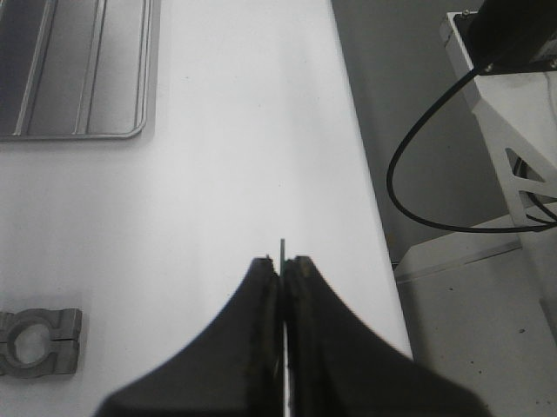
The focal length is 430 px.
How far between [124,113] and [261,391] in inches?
13.05

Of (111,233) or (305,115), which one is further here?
(305,115)

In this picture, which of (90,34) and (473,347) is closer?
(90,34)

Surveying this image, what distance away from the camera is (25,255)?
29.5cm

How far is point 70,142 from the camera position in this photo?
0.339 meters

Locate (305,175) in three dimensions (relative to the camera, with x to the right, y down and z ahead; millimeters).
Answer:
(22, -12, 347)

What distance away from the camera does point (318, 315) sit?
0.089 m

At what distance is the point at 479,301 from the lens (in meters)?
0.647

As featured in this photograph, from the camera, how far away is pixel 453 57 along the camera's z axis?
426mm

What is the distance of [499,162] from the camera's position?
39.7 centimetres

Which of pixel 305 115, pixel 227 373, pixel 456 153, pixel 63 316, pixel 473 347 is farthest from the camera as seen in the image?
pixel 456 153

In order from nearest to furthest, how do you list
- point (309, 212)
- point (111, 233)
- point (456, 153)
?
point (111, 233)
point (309, 212)
point (456, 153)

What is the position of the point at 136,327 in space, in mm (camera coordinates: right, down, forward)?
(-93, 90, 281)

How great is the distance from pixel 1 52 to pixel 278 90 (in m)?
0.241

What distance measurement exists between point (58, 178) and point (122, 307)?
0.114 m

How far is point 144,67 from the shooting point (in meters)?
0.379

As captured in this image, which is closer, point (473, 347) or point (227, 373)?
point (227, 373)

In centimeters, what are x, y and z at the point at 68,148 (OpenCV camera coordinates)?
(-16.5, -3.2, 33.6)

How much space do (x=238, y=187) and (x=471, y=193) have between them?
0.921 m

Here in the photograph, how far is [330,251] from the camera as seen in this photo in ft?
1.043

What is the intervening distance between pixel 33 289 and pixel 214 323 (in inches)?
9.88

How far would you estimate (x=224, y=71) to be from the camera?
389 millimetres

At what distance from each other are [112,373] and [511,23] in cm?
41.5
